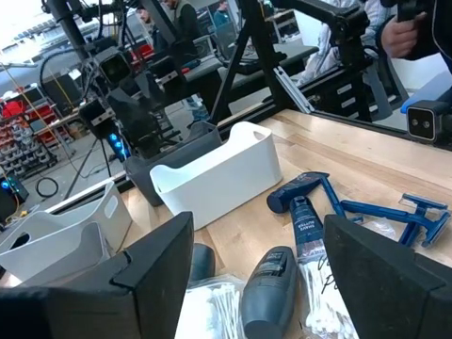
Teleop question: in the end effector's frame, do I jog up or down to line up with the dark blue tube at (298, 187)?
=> Down
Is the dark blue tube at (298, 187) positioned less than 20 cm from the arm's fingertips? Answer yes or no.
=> No
